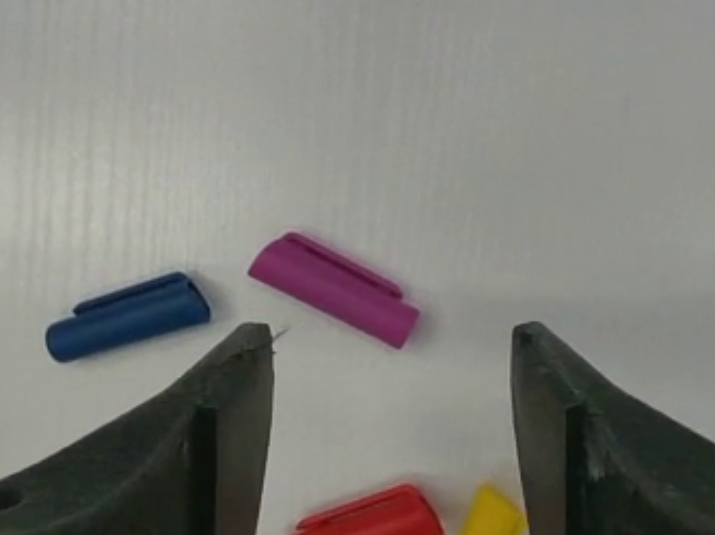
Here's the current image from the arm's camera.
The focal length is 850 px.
| tool tip to the purple cap @ [333, 290] | 5.6cm. |
| distance, fingertips to the red cap @ [361, 531] | 7.8cm. |
